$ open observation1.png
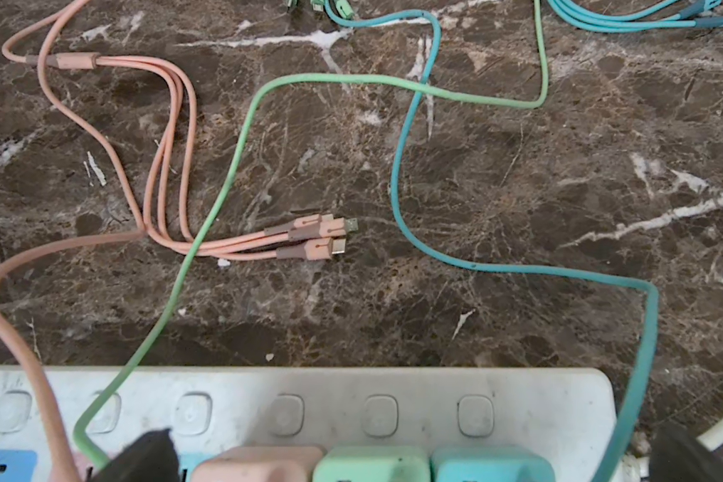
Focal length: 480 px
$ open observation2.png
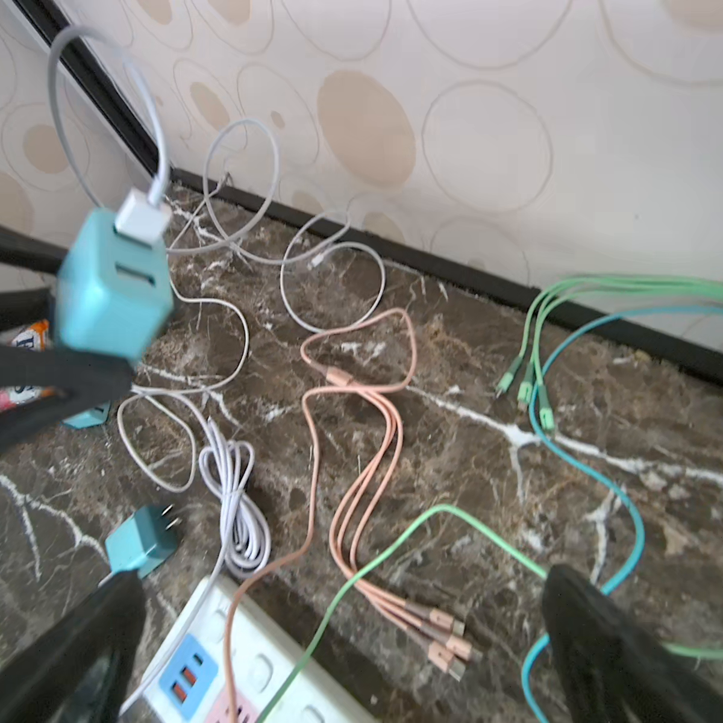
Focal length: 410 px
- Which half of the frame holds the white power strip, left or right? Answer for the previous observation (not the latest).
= right
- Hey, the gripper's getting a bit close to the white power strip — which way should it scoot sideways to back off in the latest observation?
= right
